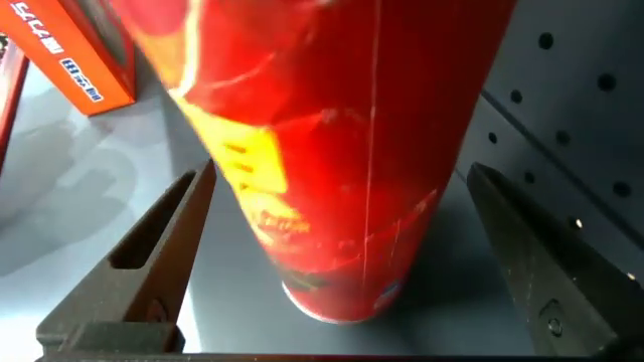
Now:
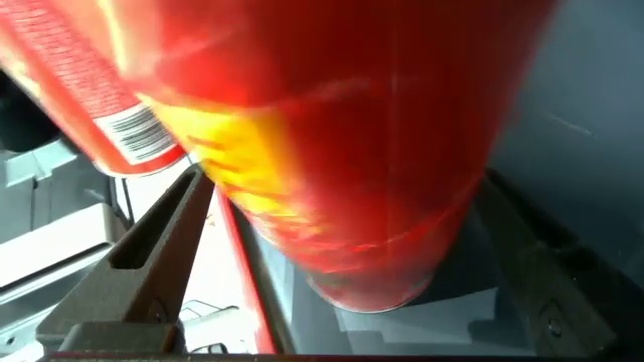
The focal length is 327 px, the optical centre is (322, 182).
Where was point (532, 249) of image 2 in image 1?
on the gripper
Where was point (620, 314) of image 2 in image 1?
on the gripper
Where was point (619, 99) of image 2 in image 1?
hidden
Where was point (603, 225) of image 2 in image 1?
out of view
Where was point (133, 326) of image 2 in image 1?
on the gripper
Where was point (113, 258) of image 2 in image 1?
on the gripper
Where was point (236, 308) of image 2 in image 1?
out of view
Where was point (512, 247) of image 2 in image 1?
on the gripper
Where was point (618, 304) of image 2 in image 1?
on the gripper
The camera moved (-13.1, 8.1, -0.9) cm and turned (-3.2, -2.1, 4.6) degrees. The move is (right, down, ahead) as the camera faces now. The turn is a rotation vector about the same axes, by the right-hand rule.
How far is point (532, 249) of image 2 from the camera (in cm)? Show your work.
In image 1: it moves with the camera, so can't triangulate
Estimated depth ~ 8.4 cm
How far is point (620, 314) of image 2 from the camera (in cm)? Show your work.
In image 1: it moves with the camera, so can't triangulate
Estimated depth ~ 6.5 cm
